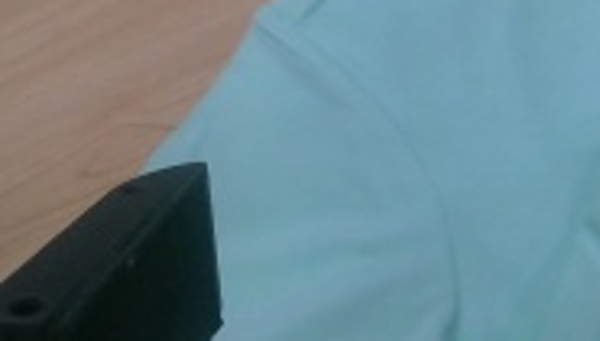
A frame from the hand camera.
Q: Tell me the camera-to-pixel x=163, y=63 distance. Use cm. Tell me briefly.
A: Pixel x=163, y=63 lies at roughly 25.0 cm from the camera.
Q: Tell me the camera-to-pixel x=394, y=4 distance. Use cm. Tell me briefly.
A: Pixel x=394, y=4 lies at roughly 23.8 cm from the camera.
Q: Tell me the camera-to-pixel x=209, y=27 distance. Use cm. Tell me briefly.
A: Pixel x=209, y=27 lies at roughly 25.4 cm from the camera.
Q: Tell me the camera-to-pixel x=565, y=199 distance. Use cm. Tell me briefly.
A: Pixel x=565, y=199 lies at roughly 19.1 cm from the camera.
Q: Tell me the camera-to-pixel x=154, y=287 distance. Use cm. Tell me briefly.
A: Pixel x=154, y=287 lies at roughly 8.3 cm from the camera.
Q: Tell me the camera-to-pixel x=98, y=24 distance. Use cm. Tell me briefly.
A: Pixel x=98, y=24 lies at roughly 26.5 cm from the camera.
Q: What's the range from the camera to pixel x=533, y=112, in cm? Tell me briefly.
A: Looking through the camera, pixel x=533, y=112 is about 20.7 cm away.
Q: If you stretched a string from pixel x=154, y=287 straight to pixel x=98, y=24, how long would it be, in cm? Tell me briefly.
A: The distance of pixel x=154, y=287 from pixel x=98, y=24 is about 20.1 cm.
